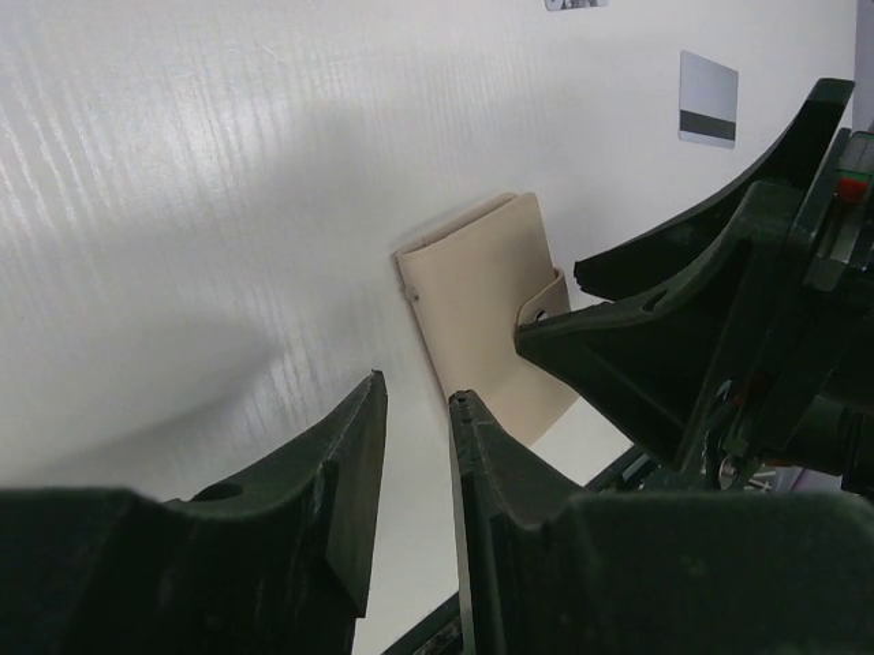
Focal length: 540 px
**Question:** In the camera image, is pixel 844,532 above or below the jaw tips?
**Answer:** Below

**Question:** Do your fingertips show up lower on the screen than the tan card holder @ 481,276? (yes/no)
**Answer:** Yes

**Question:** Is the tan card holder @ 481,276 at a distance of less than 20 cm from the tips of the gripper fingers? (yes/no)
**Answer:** Yes

